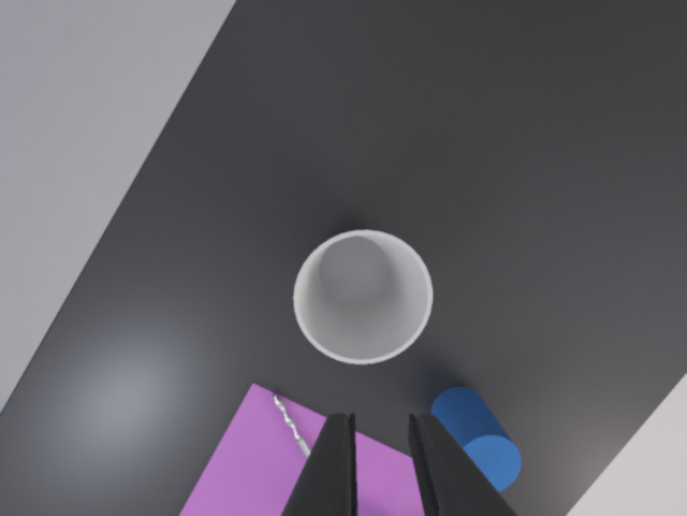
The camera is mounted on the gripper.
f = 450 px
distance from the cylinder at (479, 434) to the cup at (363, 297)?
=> Roughly 137 mm in a straight line.
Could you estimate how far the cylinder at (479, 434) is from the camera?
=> I'd estimate 334 mm.
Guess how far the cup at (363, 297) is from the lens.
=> Around 376 mm.
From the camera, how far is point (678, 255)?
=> It's roughly 389 mm from the lens.
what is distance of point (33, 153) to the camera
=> That's 1030 mm.
